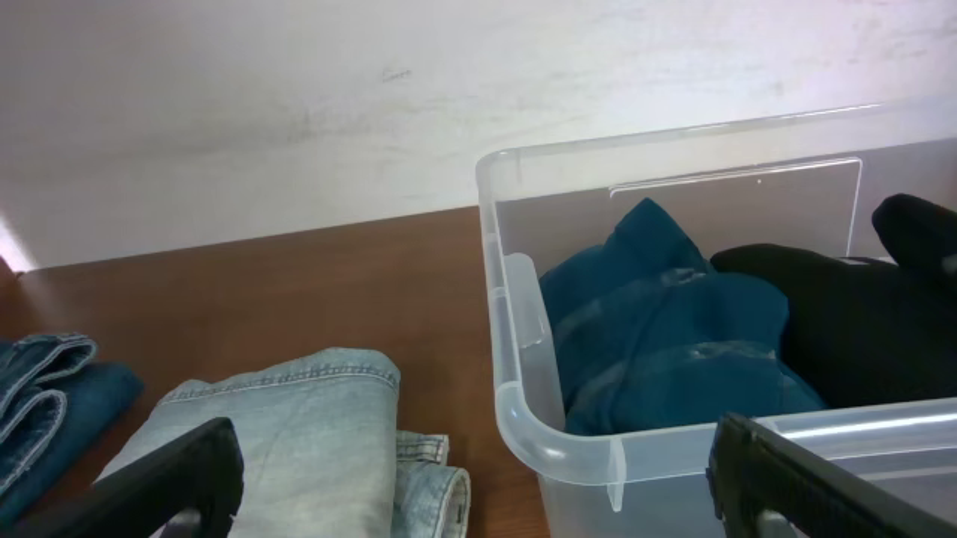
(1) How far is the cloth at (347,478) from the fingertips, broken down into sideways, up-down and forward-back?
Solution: Left by 2.6 inches; down by 5.1 inches; forward by 4.0 inches.
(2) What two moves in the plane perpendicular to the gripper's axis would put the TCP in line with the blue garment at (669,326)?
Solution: Right by 4.1 inches; down by 2.9 inches.
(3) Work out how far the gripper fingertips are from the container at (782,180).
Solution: 14.6 inches.
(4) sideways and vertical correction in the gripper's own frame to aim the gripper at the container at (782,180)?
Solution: Right by 9.1 inches; down by 1.1 inches.
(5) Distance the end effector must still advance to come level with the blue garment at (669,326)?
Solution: 6.2 inches.
